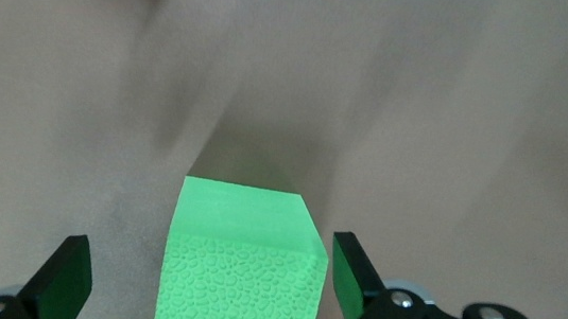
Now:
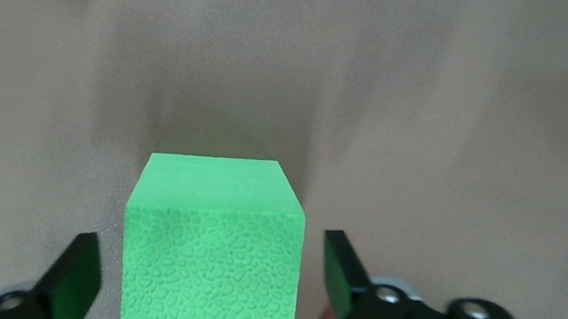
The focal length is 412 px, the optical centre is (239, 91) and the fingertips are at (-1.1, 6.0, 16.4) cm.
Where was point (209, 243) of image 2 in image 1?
[239, 274]
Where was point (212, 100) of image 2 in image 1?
[246, 132]
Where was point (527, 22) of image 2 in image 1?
[549, 90]
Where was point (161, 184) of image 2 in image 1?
[198, 212]
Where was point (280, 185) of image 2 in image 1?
[305, 223]
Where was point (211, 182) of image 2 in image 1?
[242, 213]
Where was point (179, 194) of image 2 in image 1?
[214, 224]
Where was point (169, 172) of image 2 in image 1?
[203, 198]
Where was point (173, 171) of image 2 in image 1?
[207, 197]
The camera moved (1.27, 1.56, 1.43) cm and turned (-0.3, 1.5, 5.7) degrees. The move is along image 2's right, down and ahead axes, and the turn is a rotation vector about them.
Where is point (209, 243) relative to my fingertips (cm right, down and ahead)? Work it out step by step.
Same point in image 1: (239, 274)
Lens distortion: small
Without the rotation = (239, 274) rotated by (0.3, -1.5, -5.7) degrees = (246, 271)
Parallax in x = 246 − 209 = 37 px
Pixels from centre = 246 − 239 = 7 px
Depth = (focal length × move right − pixels from centre × move ahead) / parallax = (412 × 1.27 − 7 × 1.43) / 37 = (523.24 − 10.01) / 37 = 513.23 / 37 = 13.9 cm
Right of the camera = (x − centre x) × depth / focal length = (209 − 239) × 13.9 / 412 = -1.0 cm
Down from the camera = (y − centre y) × depth / focal length = (243 − 91) × 13.9 / 412 = 5.1 cm
From the fingertips = (right, down, depth) − fingertips = (-1.0, 5.1, 13.9) − (-1.1, 6.0, 16.4) = (0.1, -0.9, -2.5) cm
Between the fingers? maybe
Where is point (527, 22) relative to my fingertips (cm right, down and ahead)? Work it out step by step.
Same point in image 1: (549, 90)
Lens distortion: small
Without the rotation = (549, 90) rotated by (0.3, -1.5, -5.7) degrees = (531, 58)
Parallax in y = 58 − 22 = 36 px
Pixels from centre = 58 − 91 = -33 px
Depth = (focal length × move down − pixels from centre × move ahead) / parallax = (412 × 1.56 − (-33) × 1.43) / 36 = (642.72 − (-47.19)) / 36 = 689.91 / 36 = 19.2 cm
Right of the camera ≈ 13.6 cm
Down from the camera ≈ -3.3 cm
From the fingertips = (right, down, depth) − fingertips = (13.6, -3.3, 19.2) − (-1.1, 6.0, 16.4) = (14.7, -9.3, 2.8) cm
Between the fingers? no
